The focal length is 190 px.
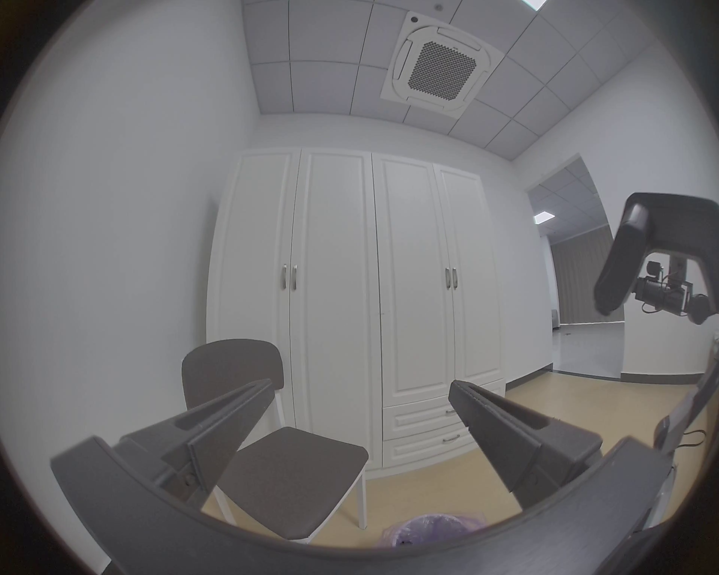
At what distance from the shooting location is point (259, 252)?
0.813 metres

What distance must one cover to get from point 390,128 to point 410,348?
2200mm

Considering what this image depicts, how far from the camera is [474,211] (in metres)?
1.062

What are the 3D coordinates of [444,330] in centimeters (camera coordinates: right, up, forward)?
(42.7, -21.3, 91.9)

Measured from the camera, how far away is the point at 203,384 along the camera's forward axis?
0.420 meters

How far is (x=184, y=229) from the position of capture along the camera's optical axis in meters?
0.787

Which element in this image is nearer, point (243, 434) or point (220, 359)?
point (243, 434)

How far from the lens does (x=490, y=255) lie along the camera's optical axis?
104.0 cm

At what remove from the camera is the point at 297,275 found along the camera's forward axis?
2.722 ft

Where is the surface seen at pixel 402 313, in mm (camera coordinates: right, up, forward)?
(202, -119, 891)

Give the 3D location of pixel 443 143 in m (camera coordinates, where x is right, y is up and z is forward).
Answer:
(0.990, 1.702, 1.856)

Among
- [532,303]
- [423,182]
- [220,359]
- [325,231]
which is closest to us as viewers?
[220,359]

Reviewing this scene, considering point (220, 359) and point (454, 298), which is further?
point (454, 298)

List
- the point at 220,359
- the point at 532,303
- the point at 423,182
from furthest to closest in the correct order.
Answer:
the point at 532,303 > the point at 423,182 > the point at 220,359

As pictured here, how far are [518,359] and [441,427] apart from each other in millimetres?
1477

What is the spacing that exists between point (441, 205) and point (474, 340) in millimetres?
781

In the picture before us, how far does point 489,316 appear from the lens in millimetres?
982

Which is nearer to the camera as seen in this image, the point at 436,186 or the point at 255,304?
the point at 255,304

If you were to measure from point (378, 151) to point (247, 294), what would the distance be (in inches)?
67.65

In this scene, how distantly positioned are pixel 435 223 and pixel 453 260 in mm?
220

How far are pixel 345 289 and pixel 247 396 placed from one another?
2.589 ft

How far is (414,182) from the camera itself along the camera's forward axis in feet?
3.308

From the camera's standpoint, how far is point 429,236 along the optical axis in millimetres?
973
